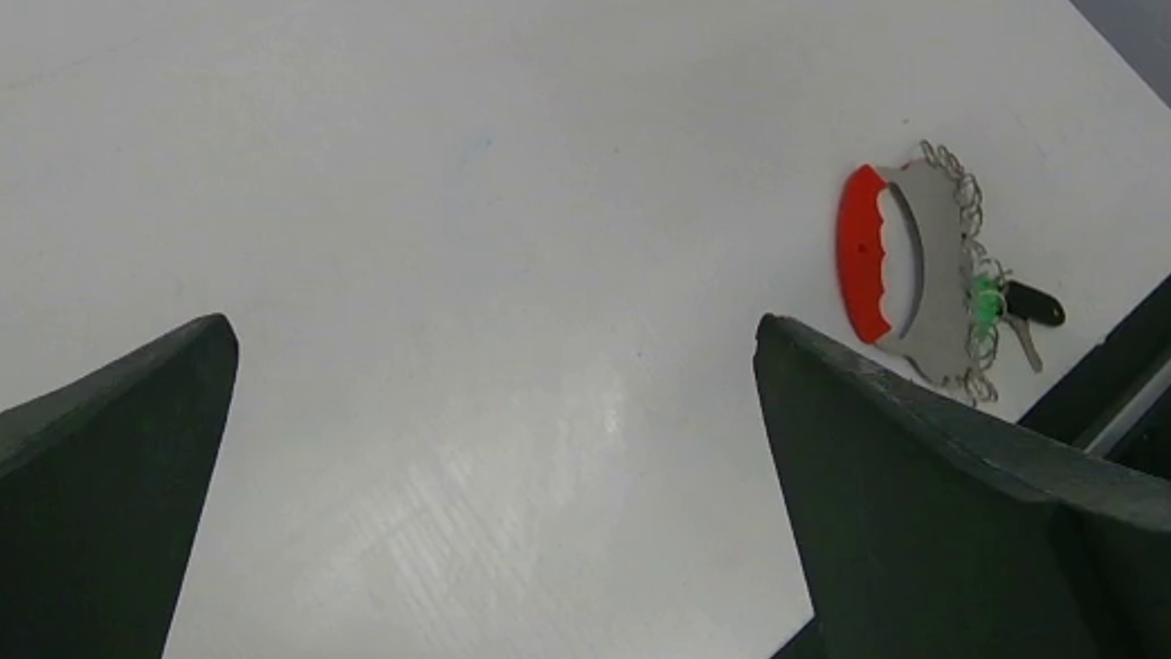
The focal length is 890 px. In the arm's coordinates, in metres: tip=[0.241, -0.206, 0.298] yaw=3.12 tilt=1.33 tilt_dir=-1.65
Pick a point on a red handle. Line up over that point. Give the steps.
Red handle: pixel (859, 217)
Going straight down, the gripper lands at: (358, 530)
Gap right in the picture ≈ 0.290 m
Gap up in the picture ≈ 0.187 m
Picture right, in the arm's axes = (cos(yaw), sin(yaw)) = (cos(3.12), sin(3.12)) = (-1.000, 0.022)
Picture up, in the arm's axes = (-sin(yaw), cos(yaw)) = (-0.022, -1.000)
Move = gap right * picture right + gap up * picture up = 0.290 * (-1.000, 0.022) + 0.187 * (-0.022, -1.000) = (-0.294, -0.181) m
New position = tip + move = (0.241, -0.206) + (-0.294, -0.181) = (-0.053, -0.387) m
Length of the move = sqrt((-0.294)^2 + (-0.181)^2) = 0.345 m
Lined up to begin with (within 0.02 m)? 0.345 >= 0.02, so no
